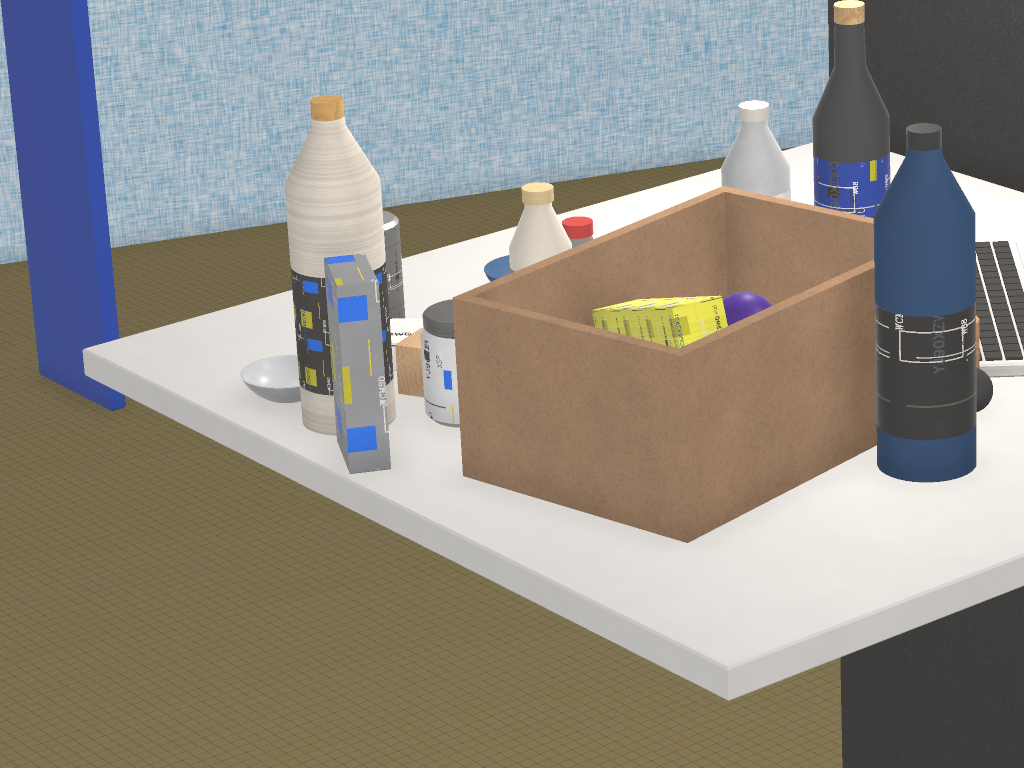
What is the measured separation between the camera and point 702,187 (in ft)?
12.91

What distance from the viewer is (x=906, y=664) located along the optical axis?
4.24m

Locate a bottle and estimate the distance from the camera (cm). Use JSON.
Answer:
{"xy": [925, 318], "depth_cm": 306.0}

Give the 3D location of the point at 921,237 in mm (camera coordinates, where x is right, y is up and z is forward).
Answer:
(350, 125, 3035)

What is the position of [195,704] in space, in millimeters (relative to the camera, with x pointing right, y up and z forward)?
(-435, -441, 4878)

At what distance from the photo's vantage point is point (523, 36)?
270.94 inches

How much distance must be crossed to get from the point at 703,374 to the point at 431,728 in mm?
1868

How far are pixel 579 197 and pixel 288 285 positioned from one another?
2.290 feet

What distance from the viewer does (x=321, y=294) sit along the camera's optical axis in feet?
10.64

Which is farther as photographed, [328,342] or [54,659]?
[54,659]

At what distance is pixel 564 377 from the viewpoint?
3.06 m

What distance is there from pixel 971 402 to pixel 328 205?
23.78 inches

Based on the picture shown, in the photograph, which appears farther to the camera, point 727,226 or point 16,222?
point 16,222

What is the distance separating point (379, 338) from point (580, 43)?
382.3cm

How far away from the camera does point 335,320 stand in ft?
10.41

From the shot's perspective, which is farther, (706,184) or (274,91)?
(274,91)

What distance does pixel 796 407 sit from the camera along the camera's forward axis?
309.6cm

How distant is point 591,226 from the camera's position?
3431 millimetres
